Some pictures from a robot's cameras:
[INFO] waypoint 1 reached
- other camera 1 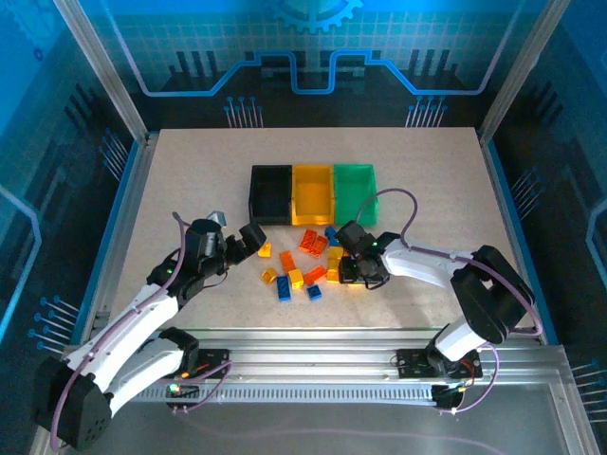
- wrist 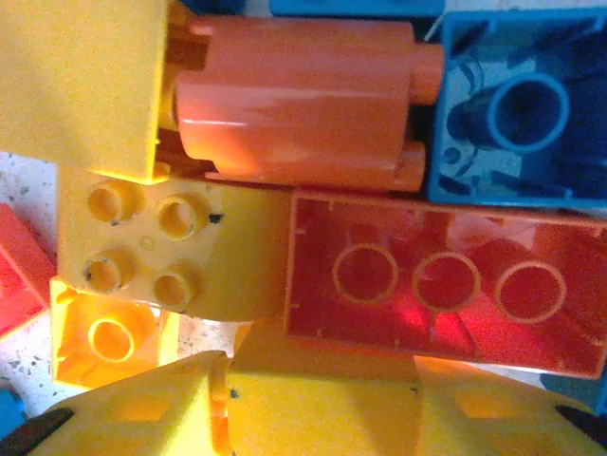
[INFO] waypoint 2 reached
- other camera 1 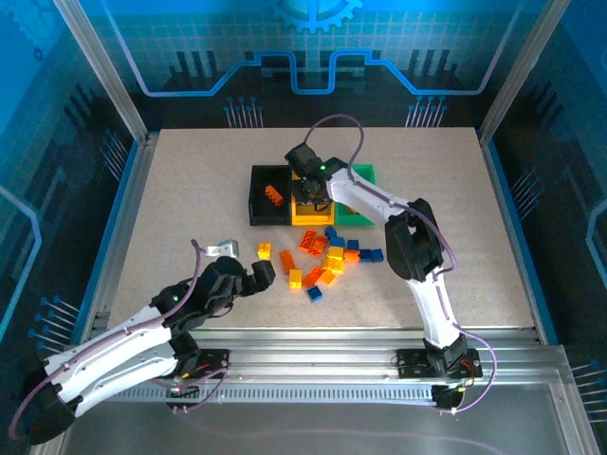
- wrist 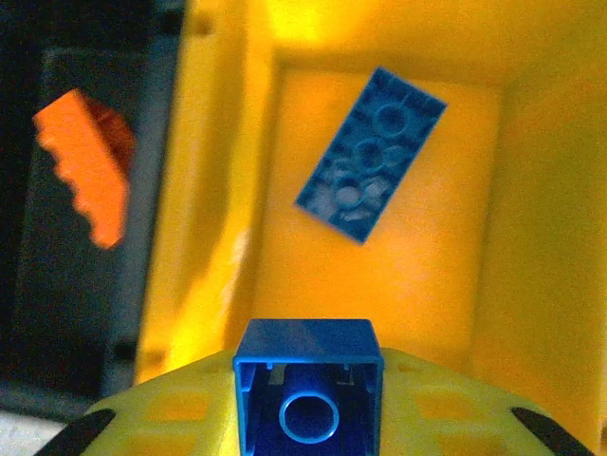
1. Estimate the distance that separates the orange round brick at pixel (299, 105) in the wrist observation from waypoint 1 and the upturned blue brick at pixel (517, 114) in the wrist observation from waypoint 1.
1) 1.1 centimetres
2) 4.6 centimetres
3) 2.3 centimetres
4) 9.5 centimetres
2)
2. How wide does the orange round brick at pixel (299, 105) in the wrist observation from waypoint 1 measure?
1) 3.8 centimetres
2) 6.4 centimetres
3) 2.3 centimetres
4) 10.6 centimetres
1)
